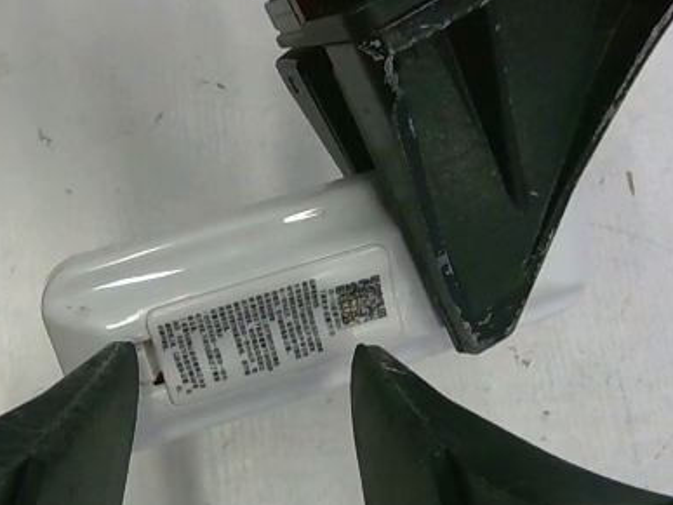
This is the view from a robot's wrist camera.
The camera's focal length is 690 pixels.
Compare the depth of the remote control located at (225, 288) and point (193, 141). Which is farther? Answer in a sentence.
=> Checking the remote control located at (225, 288) against point (193, 141), the farther from the camera turns out to be point (193, 141).
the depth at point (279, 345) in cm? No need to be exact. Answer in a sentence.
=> The estimated depth of point (279, 345) from the camera is 15 centimetres.
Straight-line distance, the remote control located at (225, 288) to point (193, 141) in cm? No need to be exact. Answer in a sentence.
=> Measured in 3D, the distance from the remote control located at (225, 288) to point (193, 141) is 16 centimetres.
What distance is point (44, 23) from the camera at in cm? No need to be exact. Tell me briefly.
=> The range from the camera to point (44, 23) is 28 centimetres.
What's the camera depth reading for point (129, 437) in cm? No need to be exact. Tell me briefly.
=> The camera depth at point (129, 437) is 14 centimetres.
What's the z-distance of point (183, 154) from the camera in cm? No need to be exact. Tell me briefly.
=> Along the camera's viewing axis, point (183, 154) is 29 centimetres out.
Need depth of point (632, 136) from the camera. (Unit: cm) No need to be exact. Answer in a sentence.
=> From the viewpoint of this photo, point (632, 136) is 37 centimetres away.
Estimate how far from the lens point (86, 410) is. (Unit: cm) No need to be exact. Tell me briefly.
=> From the lens, point (86, 410) is about 10 centimetres away.
